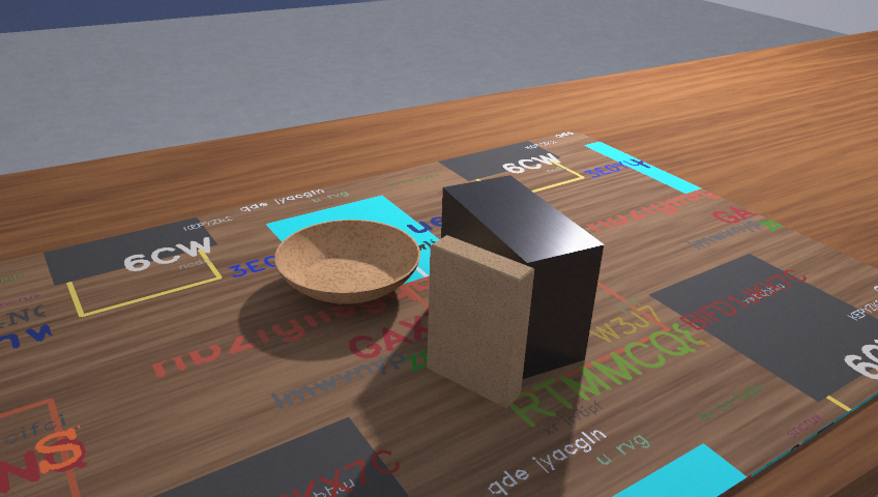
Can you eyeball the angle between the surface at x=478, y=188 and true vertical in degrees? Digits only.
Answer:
90
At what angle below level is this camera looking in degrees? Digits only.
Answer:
30
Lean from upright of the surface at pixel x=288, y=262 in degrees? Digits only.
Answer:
41
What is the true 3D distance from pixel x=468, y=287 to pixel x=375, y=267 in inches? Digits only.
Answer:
6
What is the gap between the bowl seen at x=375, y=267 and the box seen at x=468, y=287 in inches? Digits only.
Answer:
2
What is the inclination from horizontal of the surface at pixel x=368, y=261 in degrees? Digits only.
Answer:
2
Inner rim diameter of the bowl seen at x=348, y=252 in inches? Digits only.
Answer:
4
